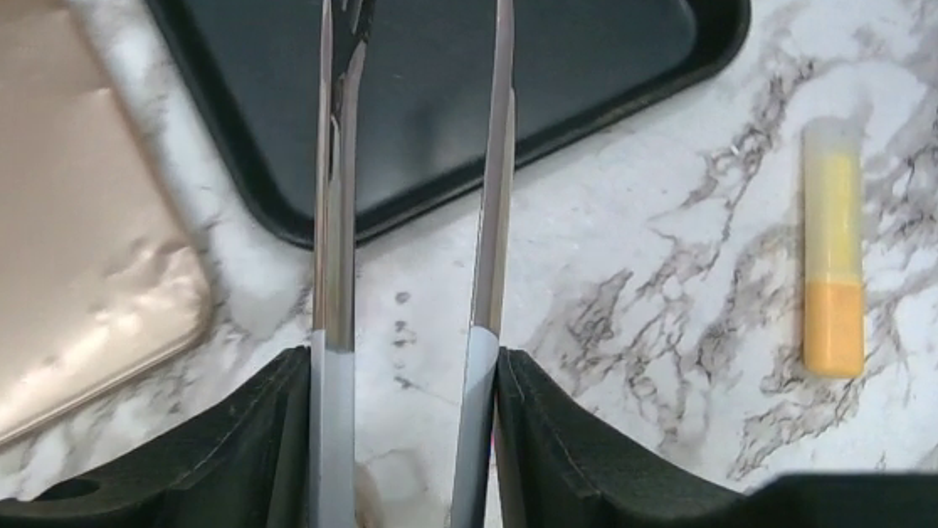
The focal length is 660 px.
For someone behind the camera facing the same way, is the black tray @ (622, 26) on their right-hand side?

yes

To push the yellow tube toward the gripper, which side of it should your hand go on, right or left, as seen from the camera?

right

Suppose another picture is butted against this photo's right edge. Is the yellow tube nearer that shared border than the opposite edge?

yes

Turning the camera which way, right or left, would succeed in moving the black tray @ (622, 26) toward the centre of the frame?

right

